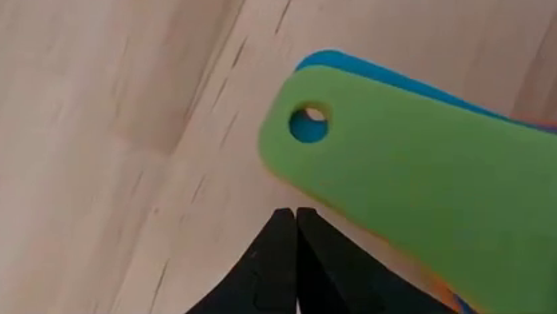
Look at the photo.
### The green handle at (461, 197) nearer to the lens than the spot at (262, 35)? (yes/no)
Yes.

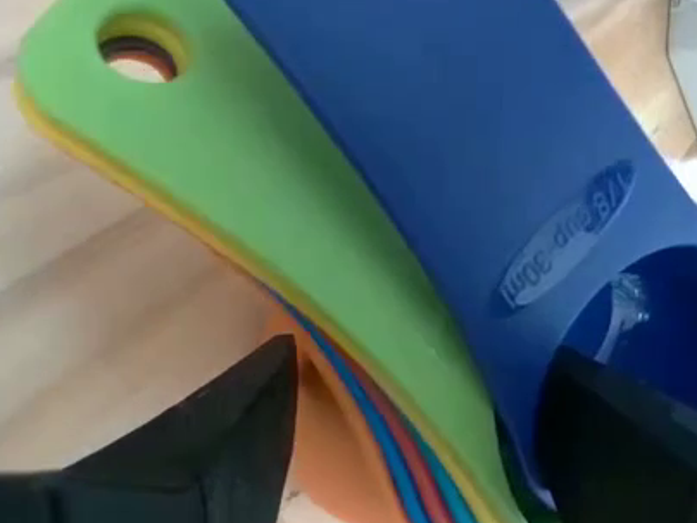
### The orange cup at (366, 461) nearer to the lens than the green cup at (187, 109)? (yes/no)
No.

